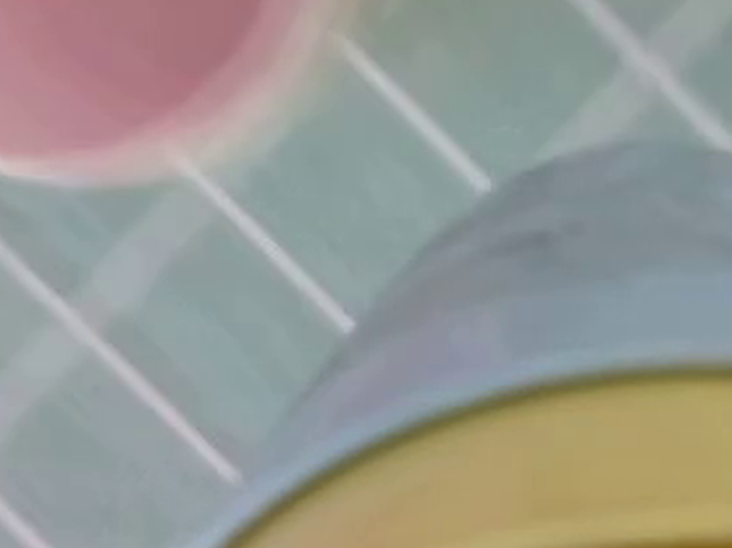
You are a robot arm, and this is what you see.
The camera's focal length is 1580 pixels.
Camera distance of the point at column 376, row 27, in m? Round it.
Answer: Somewhere near 0.33m.
Checking: how far is the point at column 169, row 226 from my camera right now, in m? Round it.
Answer: That's 0.34m.
Which would the camera see as farther away: the point at column 313, row 205 or the point at column 171, row 145?
Answer: The point at column 313, row 205 is farther.
Estimate the true distance between the point at column 376, row 27 and the point at column 253, row 11. Report lengths in m. Round it.
Answer: About 0.04m.
What's the range from the camera to the point at column 250, row 184, in m? Round it.
Answer: It's about 0.34m away.
is the point at column 253, row 11 further away than 0.1m from cam
Answer: Yes.
